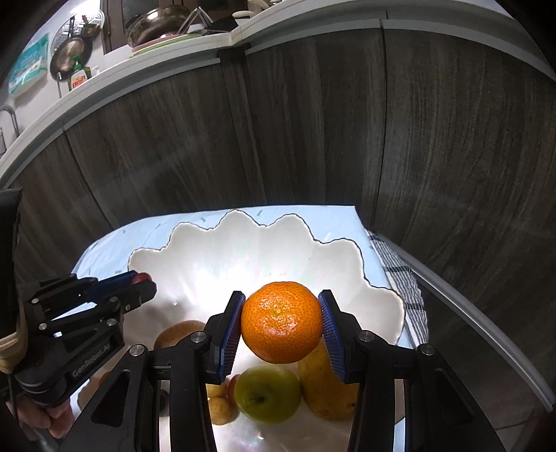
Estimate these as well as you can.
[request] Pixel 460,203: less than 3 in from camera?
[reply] No
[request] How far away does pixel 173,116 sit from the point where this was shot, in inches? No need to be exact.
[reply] Pixel 173,116 sits about 15 in away.
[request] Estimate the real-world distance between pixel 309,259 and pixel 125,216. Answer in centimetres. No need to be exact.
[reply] ~49 cm
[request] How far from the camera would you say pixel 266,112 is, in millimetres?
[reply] It's about 423 mm away.
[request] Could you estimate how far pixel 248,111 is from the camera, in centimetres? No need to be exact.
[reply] I'd say 48 cm.
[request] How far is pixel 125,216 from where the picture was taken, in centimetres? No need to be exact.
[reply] 44 cm or so.
